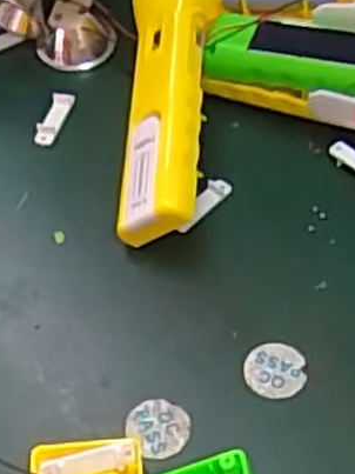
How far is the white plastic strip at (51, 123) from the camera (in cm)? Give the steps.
Edges: (67, 93), (39, 146)
Real span: about 3.2 cm
Apparent span = sqrt((67 - 39)^2 + (146 - 93)^2) = 60 px
Focal length: about 860 px
Distance = focal length * real span / apparent span = 860 * 3.2 / 60 = 45.9 cm
